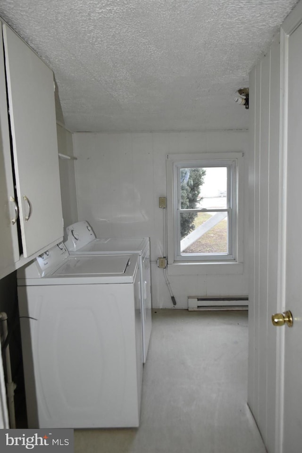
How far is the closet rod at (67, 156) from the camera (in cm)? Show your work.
Opposite edges: (58, 155), (77, 159)
Real size ≈ 14.6 cm
Size in pixels = √((77 − 58)² + (159 − 155)²) = 19 px
Focal length ≈ 280 px
Distance = focal length × real size / size in pixels = 280 × 14.6 / 19 = 215.2 cm
